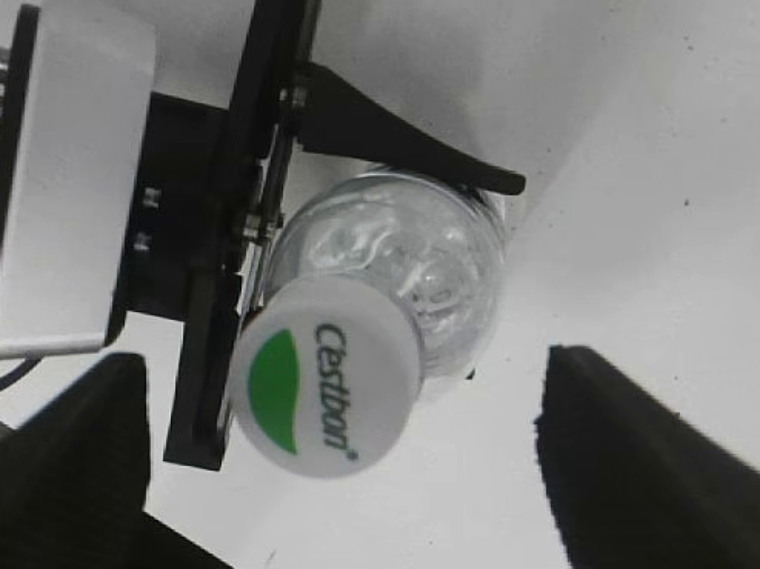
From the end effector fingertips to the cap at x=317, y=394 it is 0.5 centimeters.
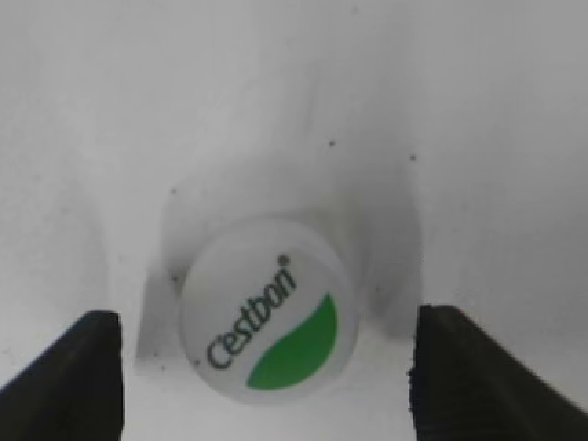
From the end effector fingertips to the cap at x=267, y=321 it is 1.7 centimeters.
